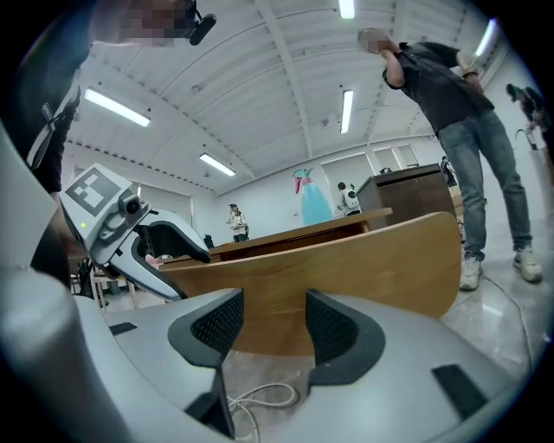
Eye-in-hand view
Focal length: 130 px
[request] the depth at point x=326, y=176?
1. 5.28 m
2. 3.61 m
[reply] 2
[request] is point x=379, y=205 nearer to camera compared to point x=190, y=118
1. Yes
2. No
[reply] 1
[request] How far away does point x=253, y=204 sit from the point where this was shot?
1. 2.97 m
2. 4.22 m
3. 6.00 m
4. 2.09 m
[reply] 2
[request] point x=226, y=211 or point x=307, y=189 nearer to camera
1. point x=307, y=189
2. point x=226, y=211
[reply] 1
[request] Estimate the distance from the camera to point x=210, y=244.
1. 3.83 m
2. 5.82 m
[reply] 1
